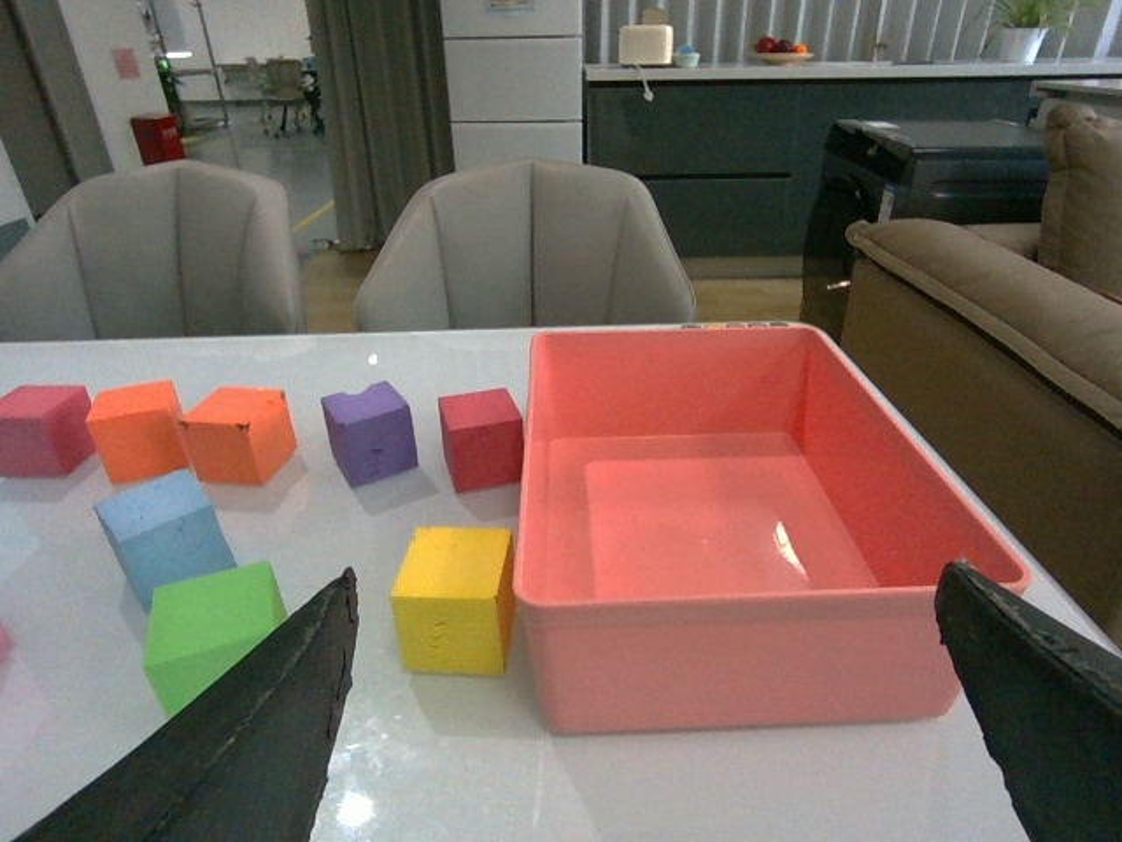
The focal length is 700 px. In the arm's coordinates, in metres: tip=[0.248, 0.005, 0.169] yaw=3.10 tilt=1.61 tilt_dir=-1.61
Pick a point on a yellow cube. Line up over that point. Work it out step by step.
Yellow cube: pixel (454, 600)
Spot straight below the gripper: below the image
Offset right in the image ≈ -0.073 m
Offset up in the image ≈ 0.214 m
Image right, in the arm's axes = (cos(yaw), sin(yaw)) = (cos(3.10), sin(3.10)) = (-0.999, 0.042)
Image up, in the arm's axes = (-sin(yaw), cos(yaw)) = (-0.042, -0.999)
Move = offset right × image right + offset up × image up = -0.073 × (-0.999, 0.042) + 0.214 × (-0.042, -0.999) = (0.064, -0.217) m
Target = tip + move = (0.248, 0.005) + (0.064, -0.217) = (0.312, -0.212) m
Length of the move = √(0.064² + (-0.217)²) = 0.226 m
Lined up before moving (within 0.02 m)? 0.226 ≥ 0.02, so no
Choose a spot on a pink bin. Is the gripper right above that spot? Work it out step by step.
Pink bin: pixel (752, 676)
Spot straight below the gripper: below the image
Offset right in the image ≈ 0.081 m
Offset up in the image ≈ 0.174 m
Image right, in the arm's axes = (cos(yaw), sin(yaw)) = (cos(3.10), sin(3.10)) = (-0.999, 0.042)
Image up, in the arm's axes = (-sin(yaw), cos(yaw)) = (-0.042, -0.999)
Move = offset right × image right + offset up × image up = 0.081 × (-0.999, 0.042) + 0.174 × (-0.042, -0.999) = (-0.088, -0.170) m
Target = tip + move = (0.248, 0.005) + (-0.088, -0.170) = (0.160, -0.165) m
Length of the move = √((-0.088)² + (-0.170)²) = 0.191 m
Lined up (within 0.02 m)? 0.191 ≥ 0.02, so no
